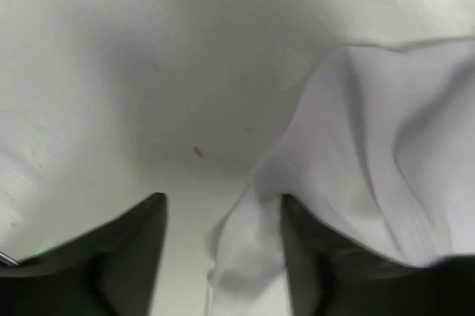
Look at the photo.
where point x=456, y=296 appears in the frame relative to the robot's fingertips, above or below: below
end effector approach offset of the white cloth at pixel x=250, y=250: 1.0 centimetres
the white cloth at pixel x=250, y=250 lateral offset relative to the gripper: 1.5 centimetres right
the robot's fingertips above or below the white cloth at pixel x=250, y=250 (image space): above
